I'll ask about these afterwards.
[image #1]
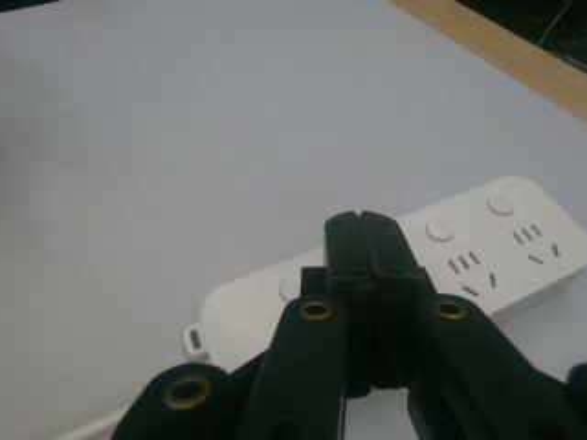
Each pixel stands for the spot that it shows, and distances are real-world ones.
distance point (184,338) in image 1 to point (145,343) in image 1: 24 mm
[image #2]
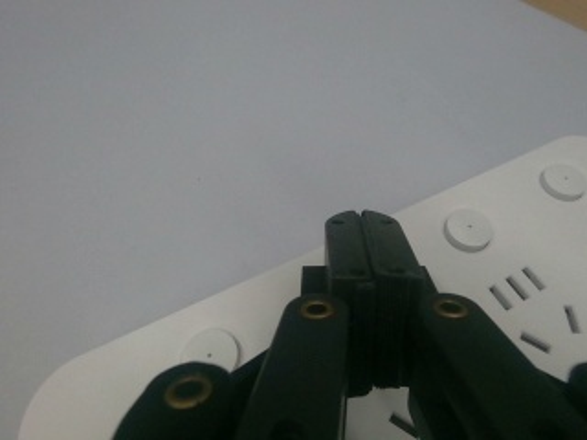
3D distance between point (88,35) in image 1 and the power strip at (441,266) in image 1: 395 mm
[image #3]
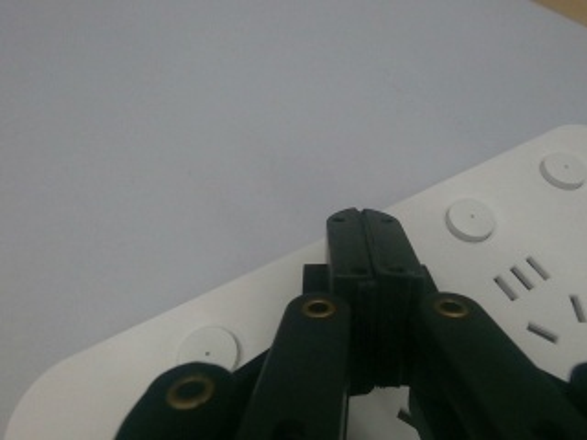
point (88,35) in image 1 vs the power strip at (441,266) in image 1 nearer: The power strip at (441,266) in image 1
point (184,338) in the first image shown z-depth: 205 mm
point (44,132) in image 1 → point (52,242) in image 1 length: 109 mm
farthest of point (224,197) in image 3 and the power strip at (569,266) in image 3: Point (224,197) in image 3
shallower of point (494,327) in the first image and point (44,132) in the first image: Point (494,327) in the first image
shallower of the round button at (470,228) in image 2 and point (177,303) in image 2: The round button at (470,228) in image 2
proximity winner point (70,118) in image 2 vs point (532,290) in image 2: Point (532,290) in image 2
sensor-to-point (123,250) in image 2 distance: 164 mm
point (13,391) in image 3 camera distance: 128 mm
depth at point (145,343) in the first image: 213 mm
